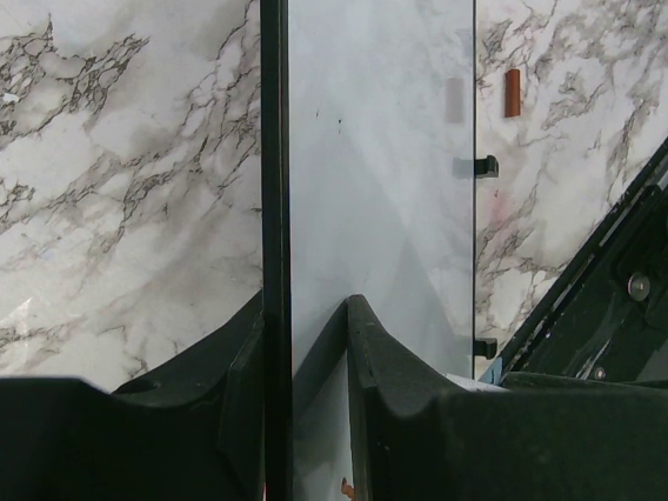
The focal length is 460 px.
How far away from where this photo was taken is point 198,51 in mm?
313

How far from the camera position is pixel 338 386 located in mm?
137

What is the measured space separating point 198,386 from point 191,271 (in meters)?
0.256

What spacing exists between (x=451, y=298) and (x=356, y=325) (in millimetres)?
197

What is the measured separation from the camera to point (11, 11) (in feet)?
0.899

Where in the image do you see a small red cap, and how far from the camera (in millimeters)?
[513, 93], 403 millimeters

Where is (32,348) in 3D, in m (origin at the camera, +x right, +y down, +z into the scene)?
(-0.191, 0.062, 0.286)

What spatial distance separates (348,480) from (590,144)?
42.6 cm

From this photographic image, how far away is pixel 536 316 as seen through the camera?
432 millimetres

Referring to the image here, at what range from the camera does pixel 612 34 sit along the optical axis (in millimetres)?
451

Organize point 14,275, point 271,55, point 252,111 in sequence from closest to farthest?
point 271,55, point 14,275, point 252,111

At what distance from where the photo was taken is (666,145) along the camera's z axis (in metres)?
0.483

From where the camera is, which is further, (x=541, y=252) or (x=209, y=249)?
(x=541, y=252)

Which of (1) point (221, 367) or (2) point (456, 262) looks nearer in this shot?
(1) point (221, 367)

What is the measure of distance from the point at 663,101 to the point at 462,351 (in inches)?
14.37

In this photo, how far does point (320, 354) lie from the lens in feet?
0.414

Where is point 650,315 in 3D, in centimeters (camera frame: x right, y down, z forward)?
(32.9, 6.8, 47.6)

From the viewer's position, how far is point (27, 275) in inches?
11.16
